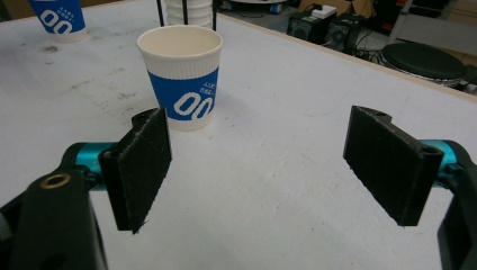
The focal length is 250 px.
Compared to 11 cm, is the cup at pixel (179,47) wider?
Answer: No.
